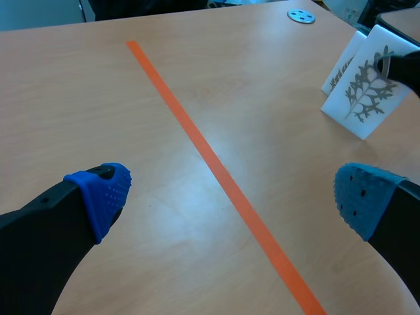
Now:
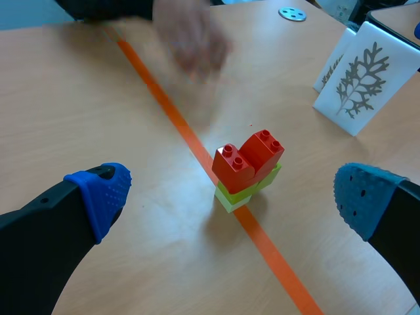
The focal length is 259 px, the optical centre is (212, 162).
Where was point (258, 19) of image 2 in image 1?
[266, 21]
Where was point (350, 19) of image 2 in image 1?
[358, 21]
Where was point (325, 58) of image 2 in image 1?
[333, 61]
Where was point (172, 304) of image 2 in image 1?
[178, 304]
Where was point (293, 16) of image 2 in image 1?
[301, 18]
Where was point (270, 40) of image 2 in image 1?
[279, 42]
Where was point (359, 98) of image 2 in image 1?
[369, 101]
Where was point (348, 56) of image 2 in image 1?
[358, 59]
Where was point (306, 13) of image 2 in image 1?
[315, 15]
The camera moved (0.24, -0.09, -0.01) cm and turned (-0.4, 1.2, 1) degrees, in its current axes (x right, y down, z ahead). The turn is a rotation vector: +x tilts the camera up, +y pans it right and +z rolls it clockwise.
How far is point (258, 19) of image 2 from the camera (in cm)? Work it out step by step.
Match in image 1: (266, 21)
Lens distortion: small
Corrected for the turn = (266, 21) rotated by (0.4, -1.2, -1) degrees = (258, 18)
Parallax in y = 18 - 19 = -1 px, too small to triangulate
Estimated depth ≈ 62.9 cm
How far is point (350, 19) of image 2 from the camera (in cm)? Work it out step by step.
Match in image 1: (358, 21)
Lens distortion: small
Corrected for the turn = (358, 21) rotated by (0.4, -1.2, -1) degrees = (349, 18)
Parallax in x = 349 - 350 = -1 px, too small to triangulate
Estimated depth ≈ 192.3 cm
